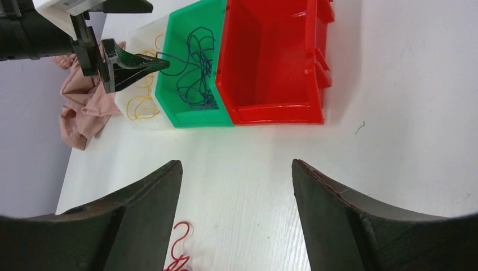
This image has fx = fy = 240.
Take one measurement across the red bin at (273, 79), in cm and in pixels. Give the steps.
Actual size: about 12.4 cm
Opposite edges: (218, 62), (325, 62)
Size in the image = 325 - 218 = 107 px
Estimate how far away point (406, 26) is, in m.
0.263
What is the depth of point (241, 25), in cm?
32.9
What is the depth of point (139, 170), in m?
0.487
